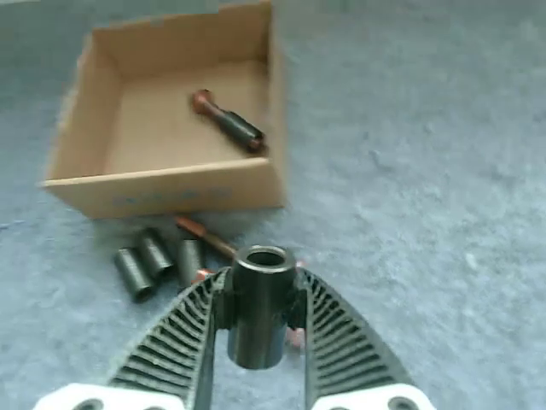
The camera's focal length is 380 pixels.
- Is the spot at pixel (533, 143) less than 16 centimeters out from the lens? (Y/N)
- N
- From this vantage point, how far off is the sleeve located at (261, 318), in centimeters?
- 11.3 centimeters
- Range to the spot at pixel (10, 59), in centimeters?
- 41.7 centimeters
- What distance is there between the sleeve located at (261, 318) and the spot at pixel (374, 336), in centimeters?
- 3.5 centimeters
